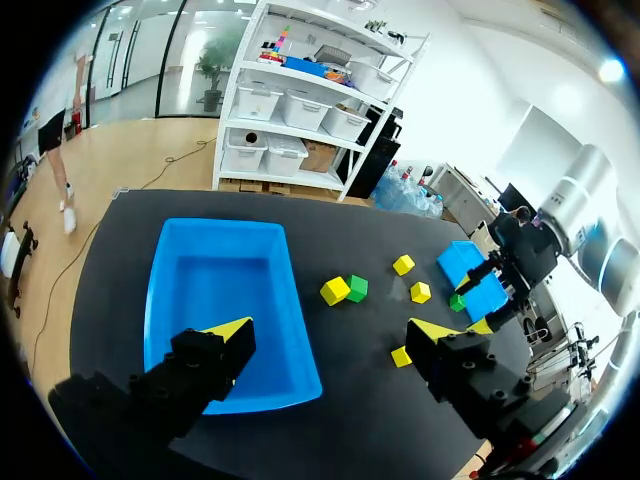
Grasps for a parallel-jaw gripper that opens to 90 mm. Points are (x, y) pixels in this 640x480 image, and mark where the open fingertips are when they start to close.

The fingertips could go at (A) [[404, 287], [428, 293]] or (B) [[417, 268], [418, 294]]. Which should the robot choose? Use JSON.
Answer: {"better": "A", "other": "finger_hits_object"}

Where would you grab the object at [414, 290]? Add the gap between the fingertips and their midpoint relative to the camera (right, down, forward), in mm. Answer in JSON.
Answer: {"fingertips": [[412, 279], [423, 311]], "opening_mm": 78, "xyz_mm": [185, 106, 407]}

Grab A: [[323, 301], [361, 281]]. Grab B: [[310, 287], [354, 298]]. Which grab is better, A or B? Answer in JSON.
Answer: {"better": "A", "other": "finger_hits_object"}

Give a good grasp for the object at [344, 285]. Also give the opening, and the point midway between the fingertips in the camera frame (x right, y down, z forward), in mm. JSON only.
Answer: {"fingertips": [[323, 273], [343, 315]], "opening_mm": 78, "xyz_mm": [5, 78, 328]}

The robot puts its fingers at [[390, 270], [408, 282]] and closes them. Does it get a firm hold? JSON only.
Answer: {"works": false, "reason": "slips"}

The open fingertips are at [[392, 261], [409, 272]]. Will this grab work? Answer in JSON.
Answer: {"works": true}

